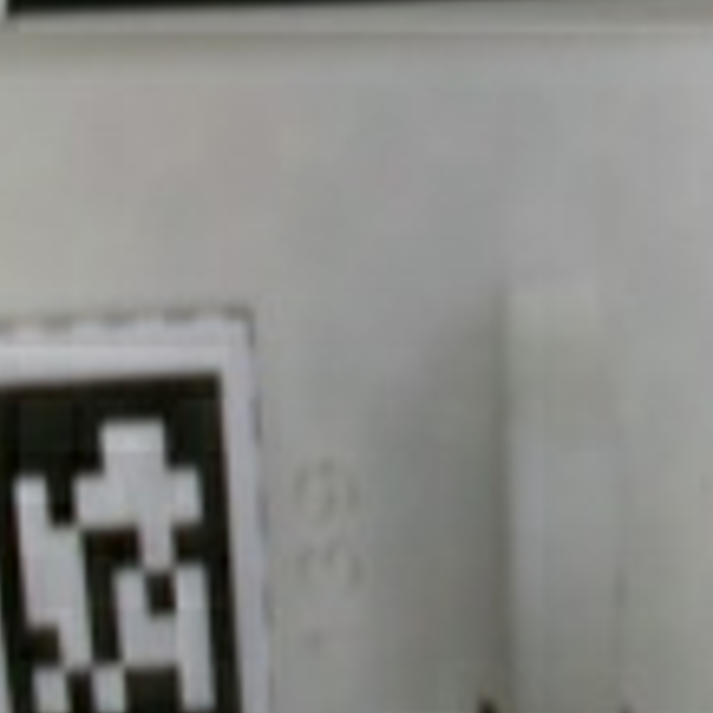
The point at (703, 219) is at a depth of 102 millimeters.
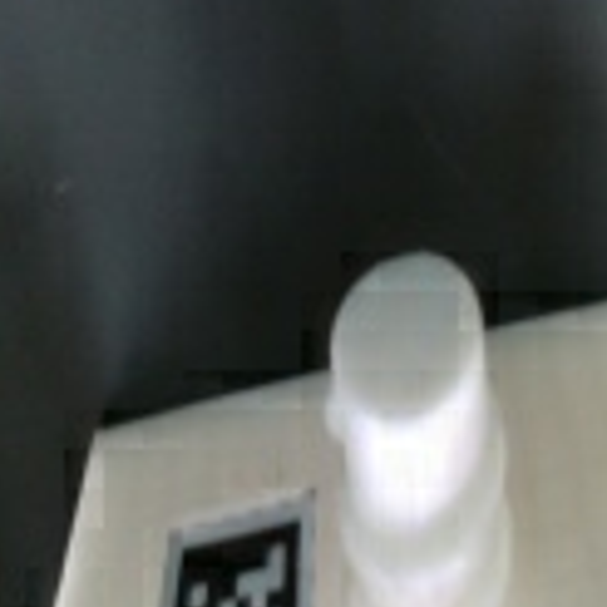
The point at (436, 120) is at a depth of 125 millimeters.
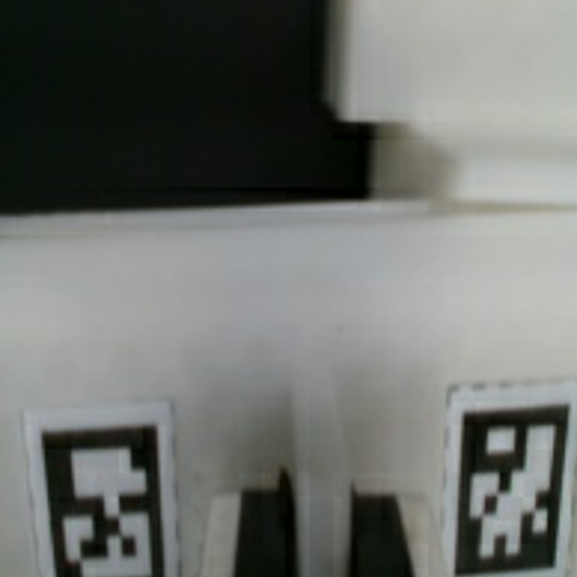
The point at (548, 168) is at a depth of 81 millimeters.
